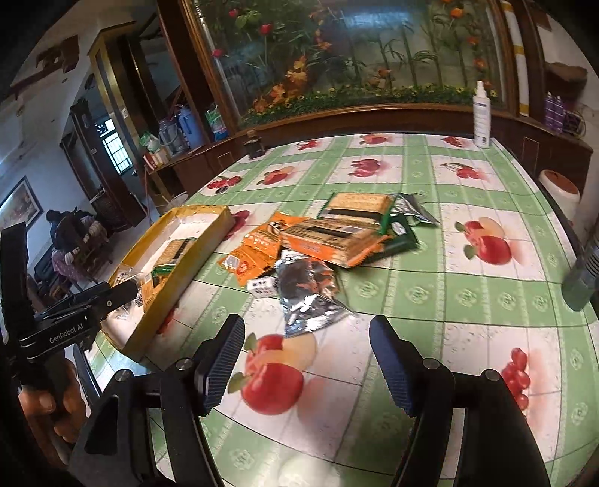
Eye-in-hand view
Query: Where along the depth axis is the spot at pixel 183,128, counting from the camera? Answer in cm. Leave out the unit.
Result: 139.5
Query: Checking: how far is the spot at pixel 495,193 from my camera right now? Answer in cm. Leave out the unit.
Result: 27.2
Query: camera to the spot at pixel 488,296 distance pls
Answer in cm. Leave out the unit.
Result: 17.3
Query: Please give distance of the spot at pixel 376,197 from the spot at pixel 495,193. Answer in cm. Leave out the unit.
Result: 22.8
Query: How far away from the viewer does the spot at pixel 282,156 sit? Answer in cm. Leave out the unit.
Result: 61.0
